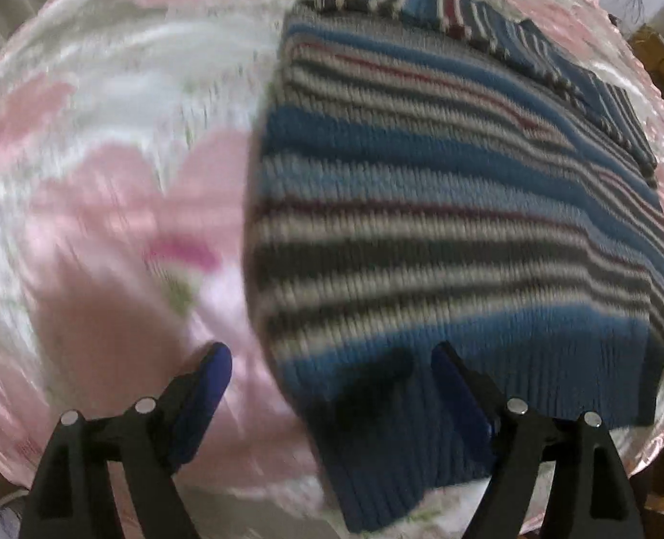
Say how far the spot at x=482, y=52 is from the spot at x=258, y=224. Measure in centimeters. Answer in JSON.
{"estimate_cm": 27.0}
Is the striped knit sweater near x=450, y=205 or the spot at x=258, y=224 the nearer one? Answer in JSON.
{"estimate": "spot at x=258, y=224"}
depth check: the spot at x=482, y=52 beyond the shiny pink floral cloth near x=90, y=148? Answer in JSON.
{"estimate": true}
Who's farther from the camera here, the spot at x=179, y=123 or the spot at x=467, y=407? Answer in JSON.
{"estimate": "spot at x=179, y=123"}
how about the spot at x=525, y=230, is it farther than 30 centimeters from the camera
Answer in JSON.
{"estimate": false}
